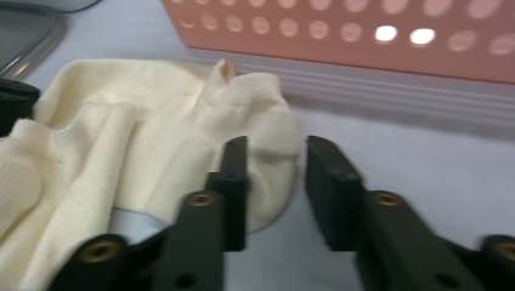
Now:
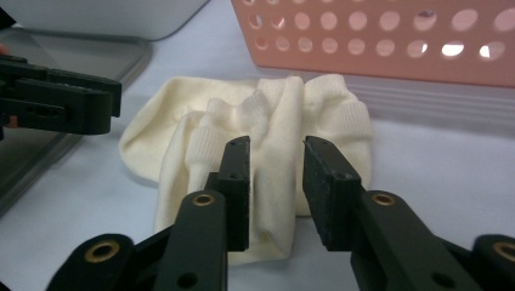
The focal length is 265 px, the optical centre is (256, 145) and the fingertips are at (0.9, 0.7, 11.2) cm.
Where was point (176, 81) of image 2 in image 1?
[82, 64]
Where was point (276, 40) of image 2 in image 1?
[202, 17]
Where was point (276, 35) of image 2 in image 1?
[201, 12]
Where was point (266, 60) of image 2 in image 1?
[195, 39]
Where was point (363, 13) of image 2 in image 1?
out of view
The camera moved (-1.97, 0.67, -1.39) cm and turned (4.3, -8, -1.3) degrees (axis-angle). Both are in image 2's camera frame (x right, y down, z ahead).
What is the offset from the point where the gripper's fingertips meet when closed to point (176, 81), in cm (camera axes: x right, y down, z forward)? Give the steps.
In image 1: (82, 64)
Lens distortion: small
Without the rotation = (82, 64) rotated by (-4.3, 8, 1.3) degrees = (135, 87)
Disparity in x = 135 - 176 = -41 px
Pixels from centre = 135 - 256 = -121 px
Depth = (focal length * move right - pixels from centre * move ahead) / disparity = (265 * (-1.97) - (-121) * (-1.39)) / (-41) = (-522.05 - 168.19) / (-41) = -690.24 / (-41) = 16.8 cm
Right of the camera = (x - centre x) * depth / focal length = (176 - 256) * 16.8 / 265 = -5.1 cm
Down from the camera = (y - centre y) * depth / focal length = (81 - 145) * 16.8 / 265 = -4.1 cm
From the fingertips = (right, down, depth) - fingertips = (-5.1, -4.1, 16.8) - (0.9, 0.7, 11.2) = (-6.0, -4.8, 5.6) cm
Between the fingers? no
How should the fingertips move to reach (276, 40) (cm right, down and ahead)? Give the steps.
In image 1: (202, 17)
Lens distortion: small
Without the rotation = (202, 17) rotated by (-4.3, 8, 1.3) degrees = (243, 42)
Disparity in x = 243 - 276 = -33 px
Pixels from centre = 243 - 256 = -13 px
Depth = (focal length * move right - pixels from centre * move ahead) / disparity = (265 * (-1.97) - (-13) * (-1.39)) / (-33) = (-522.05 - 18.07) / (-33) = -540.12 / (-33) = 16.4 cm
Right of the camera = (x - centre x) * depth / focal length = (276 - 256) * 16.4 / 265 = 1.2 cm
Down from the camera = (y - centre y) * depth / focal length = (40 - 145) * 16.4 / 265 = -6.5 cm
From the fingertips = (right, down, depth) - fingertips = (1.2, -6.5, 16.4) - (0.9, 0.7, 11.2) = (0.3, -7.2, 5.2) cm
Between the fingers? no
